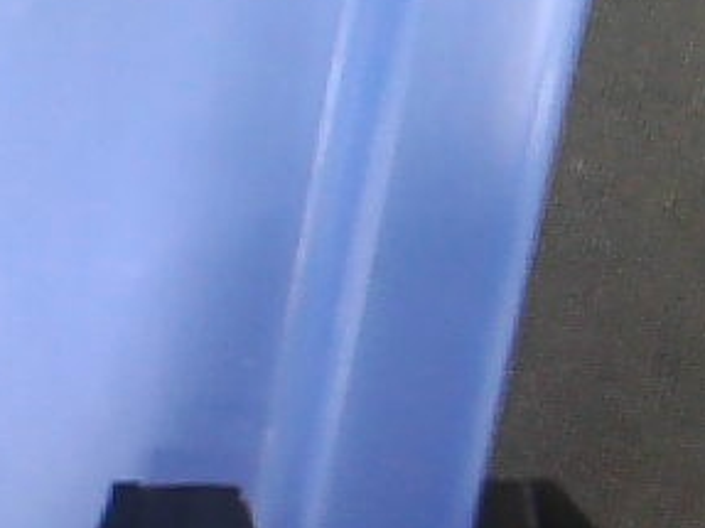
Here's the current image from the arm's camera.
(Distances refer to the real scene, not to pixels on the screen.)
What is the distance between point column 42, row 435 and point column 291, row 318, measured point to point? Around 1.3 inches.
Can you tell how far point column 50, row 168 is from the camera? Around 5.8 inches.
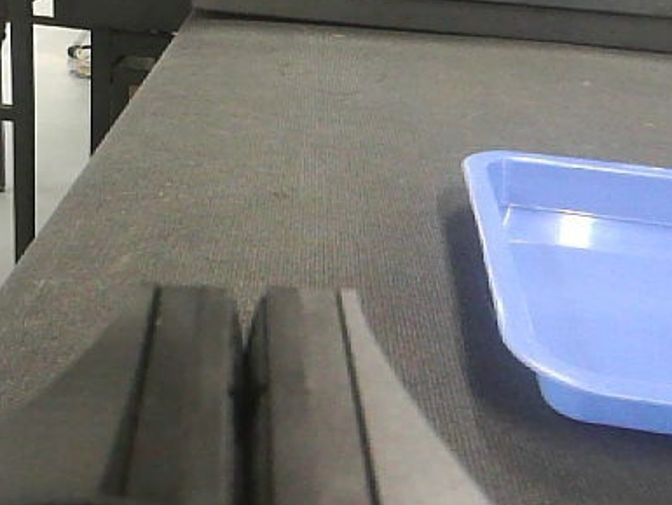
What is the distance between point column 630, row 296 and point column 224, row 28, measured point to point? Around 23.3 inches.
Can you tell how far point column 407, row 271 is from the camera? Around 18.8 inches.
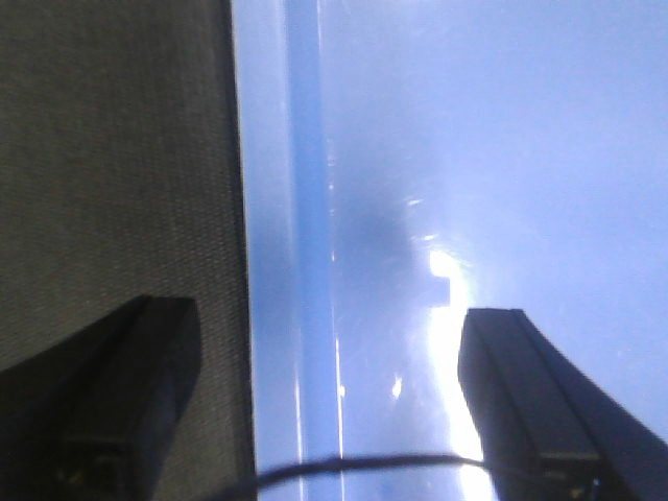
What is the distance between point column 460, row 276 and point column 396, row 438, measured point to point? Around 2.7 inches.
Can you tell how far point column 411, row 294 is from the camera? Around 8.1 inches.
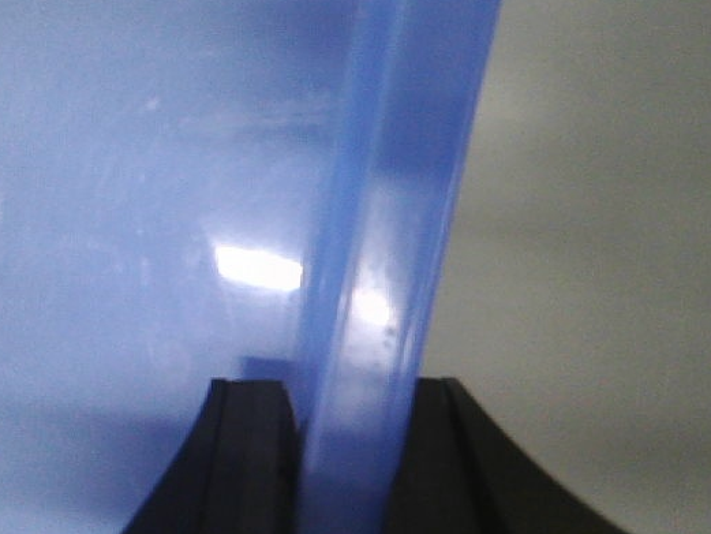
What is the distance between point column 137, row 137 and point column 303, row 15, measured point to point? Around 1.8 inches.
Can you tell how far point column 137, row 137 is from the camera? Around 5.8 inches.
